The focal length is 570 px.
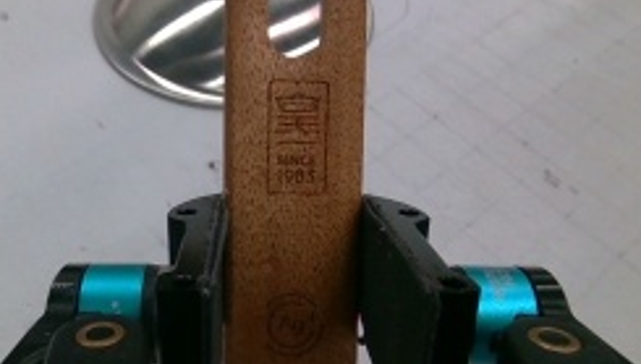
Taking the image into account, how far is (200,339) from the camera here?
0.071 meters

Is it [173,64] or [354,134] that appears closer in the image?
[354,134]

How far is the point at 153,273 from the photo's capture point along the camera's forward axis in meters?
0.081

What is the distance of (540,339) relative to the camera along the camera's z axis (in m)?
0.074

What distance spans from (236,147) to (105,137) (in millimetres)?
182

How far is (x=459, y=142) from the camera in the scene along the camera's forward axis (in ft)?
0.882

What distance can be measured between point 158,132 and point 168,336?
194mm

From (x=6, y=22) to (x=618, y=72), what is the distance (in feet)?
1.040

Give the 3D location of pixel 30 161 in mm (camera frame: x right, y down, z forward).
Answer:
(-127, -10, 234)

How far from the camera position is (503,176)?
0.851 feet

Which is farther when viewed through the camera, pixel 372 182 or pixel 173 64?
pixel 173 64

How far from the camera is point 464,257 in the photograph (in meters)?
0.231

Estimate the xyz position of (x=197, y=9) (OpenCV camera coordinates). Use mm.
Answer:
(-65, -90, 294)

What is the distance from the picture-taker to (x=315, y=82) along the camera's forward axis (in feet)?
0.292

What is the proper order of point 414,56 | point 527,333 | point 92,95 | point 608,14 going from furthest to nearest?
point 608,14 > point 414,56 > point 92,95 > point 527,333

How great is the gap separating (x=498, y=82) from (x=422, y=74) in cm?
3.7

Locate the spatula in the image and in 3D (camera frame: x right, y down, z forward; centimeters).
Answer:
(296, 100), at (-0.4, -1.2, 8.8)

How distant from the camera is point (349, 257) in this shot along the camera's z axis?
93 millimetres
